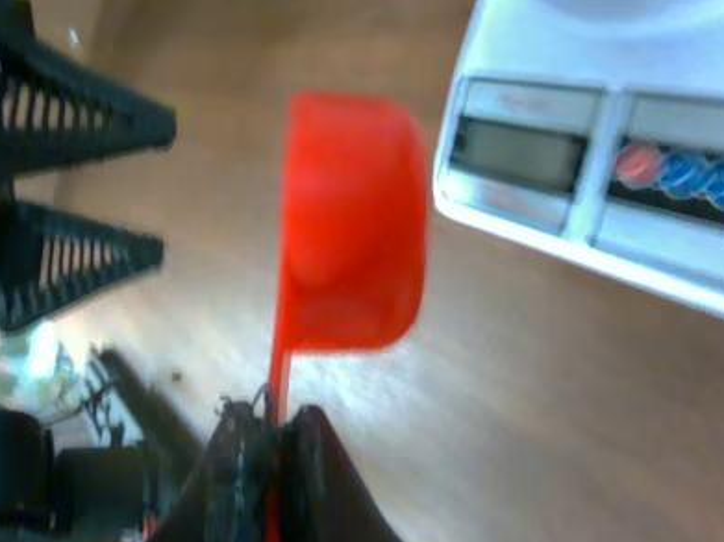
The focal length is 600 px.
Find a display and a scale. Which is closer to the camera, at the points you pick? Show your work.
Display: pixel (523, 156), depth ≈ 24.1 cm
Scale: pixel (663, 137), depth ≈ 19.6 cm
Comparison: 19.6 < 24.1
Answer: scale
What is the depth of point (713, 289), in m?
0.18
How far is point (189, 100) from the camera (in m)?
0.56
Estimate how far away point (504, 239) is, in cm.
26.3
